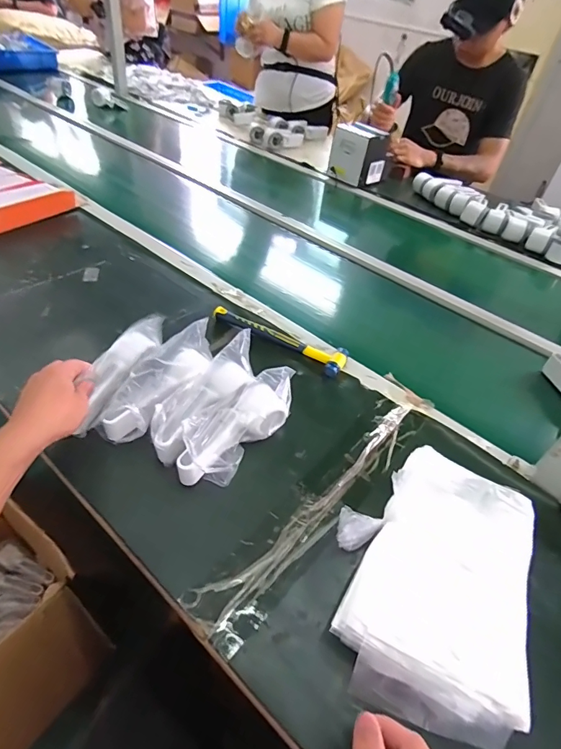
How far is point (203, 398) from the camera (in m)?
0.518
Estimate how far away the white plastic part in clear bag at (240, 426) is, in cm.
54.1
